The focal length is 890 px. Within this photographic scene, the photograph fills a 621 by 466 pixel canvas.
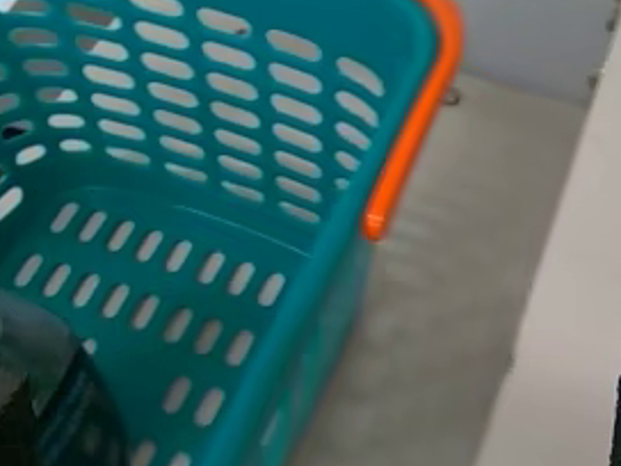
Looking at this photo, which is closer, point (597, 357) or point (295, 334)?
point (295, 334)

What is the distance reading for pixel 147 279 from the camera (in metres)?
0.490

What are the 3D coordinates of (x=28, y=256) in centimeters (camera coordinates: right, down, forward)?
(-15.4, 1.4, 50.3)

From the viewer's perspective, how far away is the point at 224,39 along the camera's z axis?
40.7cm

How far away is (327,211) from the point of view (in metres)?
0.459

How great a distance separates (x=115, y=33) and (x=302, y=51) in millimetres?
99

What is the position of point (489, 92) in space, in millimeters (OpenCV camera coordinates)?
(112, -87, 555)

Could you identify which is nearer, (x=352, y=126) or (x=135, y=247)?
(x=352, y=126)

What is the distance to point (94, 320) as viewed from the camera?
0.478 m

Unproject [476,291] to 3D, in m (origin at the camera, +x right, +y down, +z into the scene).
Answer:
(0.090, 0.032, 0.477)

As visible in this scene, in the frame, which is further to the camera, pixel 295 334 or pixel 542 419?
pixel 542 419

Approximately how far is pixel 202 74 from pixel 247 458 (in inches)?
9.46

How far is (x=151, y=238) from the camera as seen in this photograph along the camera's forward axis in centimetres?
50.7

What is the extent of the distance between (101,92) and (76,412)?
186 millimetres

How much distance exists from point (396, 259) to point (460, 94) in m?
0.127

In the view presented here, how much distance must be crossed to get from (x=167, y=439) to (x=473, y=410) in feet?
0.502

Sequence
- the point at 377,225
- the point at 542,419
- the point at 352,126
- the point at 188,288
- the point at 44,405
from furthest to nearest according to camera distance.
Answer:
1. the point at 188,288
2. the point at 352,126
3. the point at 44,405
4. the point at 542,419
5. the point at 377,225

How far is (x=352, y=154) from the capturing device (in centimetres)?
41.5

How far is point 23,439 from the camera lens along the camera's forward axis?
0.376ft

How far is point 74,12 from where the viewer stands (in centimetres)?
43.2

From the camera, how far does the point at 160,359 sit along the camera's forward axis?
1.521 ft

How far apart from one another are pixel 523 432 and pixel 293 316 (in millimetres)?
97

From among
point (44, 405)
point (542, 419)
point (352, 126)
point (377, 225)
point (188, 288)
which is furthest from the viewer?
point (188, 288)
